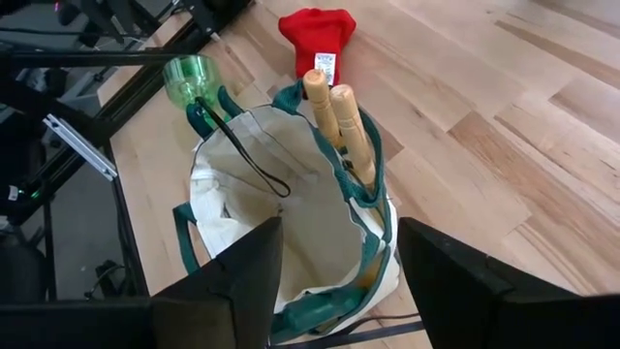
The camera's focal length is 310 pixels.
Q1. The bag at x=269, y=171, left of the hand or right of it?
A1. left

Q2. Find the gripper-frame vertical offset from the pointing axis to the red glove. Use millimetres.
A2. 90 millimeters up

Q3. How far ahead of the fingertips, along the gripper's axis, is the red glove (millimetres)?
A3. 363 millimeters

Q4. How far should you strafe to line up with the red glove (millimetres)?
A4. 10 millimeters to the left

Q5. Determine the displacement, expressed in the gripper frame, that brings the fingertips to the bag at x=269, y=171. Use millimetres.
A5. 65 millimeters to the left, 68 millimeters down, 246 millimeters forward

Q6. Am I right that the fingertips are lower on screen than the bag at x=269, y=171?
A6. yes

